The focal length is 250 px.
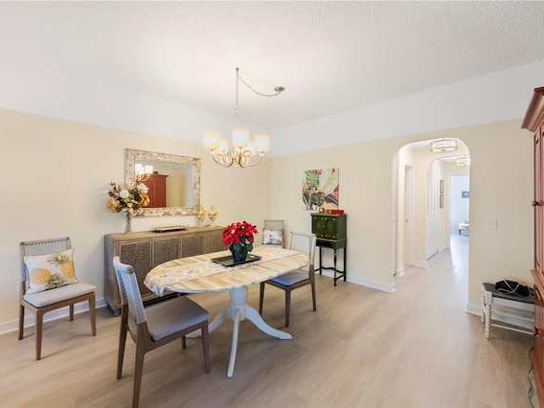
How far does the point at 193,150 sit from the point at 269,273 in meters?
2.64

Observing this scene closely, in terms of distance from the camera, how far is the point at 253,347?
7.53ft

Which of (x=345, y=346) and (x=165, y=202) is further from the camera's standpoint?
(x=165, y=202)

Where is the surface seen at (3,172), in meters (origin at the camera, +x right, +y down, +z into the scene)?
(-2.72, -0.32, 2.45)

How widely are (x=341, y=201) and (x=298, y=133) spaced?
1595 mm

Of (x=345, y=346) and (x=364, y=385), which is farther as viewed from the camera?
(x=345, y=346)

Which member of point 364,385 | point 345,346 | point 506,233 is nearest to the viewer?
point 364,385

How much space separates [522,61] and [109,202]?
482 centimetres

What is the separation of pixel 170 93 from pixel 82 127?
1.16m

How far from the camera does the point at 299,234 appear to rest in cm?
325

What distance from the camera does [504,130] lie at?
2.82 m

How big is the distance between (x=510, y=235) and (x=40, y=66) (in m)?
5.44

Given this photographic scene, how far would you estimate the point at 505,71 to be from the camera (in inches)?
110

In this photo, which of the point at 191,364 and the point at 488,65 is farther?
the point at 488,65

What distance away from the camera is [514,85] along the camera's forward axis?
9.09 feet

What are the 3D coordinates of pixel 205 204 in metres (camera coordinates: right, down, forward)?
(-1.12, 0.01, 4.14)

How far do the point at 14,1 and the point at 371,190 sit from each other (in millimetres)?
4253

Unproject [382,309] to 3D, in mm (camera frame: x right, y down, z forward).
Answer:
(1368, 1312, 3123)

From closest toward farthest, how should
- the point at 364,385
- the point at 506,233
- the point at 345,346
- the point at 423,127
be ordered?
the point at 364,385 < the point at 345,346 < the point at 506,233 < the point at 423,127

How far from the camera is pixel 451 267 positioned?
198 inches

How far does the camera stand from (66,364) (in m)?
2.03

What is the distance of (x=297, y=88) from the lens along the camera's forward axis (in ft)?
10.7

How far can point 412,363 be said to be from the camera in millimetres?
2124
